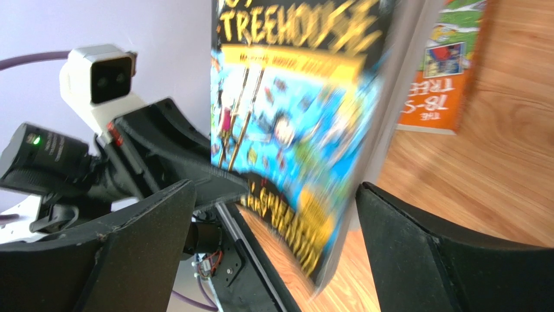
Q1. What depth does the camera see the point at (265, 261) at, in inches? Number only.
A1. 19.5

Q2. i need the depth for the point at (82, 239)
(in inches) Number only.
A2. 2.8

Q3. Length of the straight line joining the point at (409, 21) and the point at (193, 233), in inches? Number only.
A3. 20.9

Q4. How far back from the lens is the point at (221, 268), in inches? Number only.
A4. 22.1

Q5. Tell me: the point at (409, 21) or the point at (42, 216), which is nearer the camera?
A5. point at (409, 21)

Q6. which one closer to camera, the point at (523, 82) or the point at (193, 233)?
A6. point at (523, 82)

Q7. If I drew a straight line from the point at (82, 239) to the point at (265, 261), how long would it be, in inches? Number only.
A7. 17.9

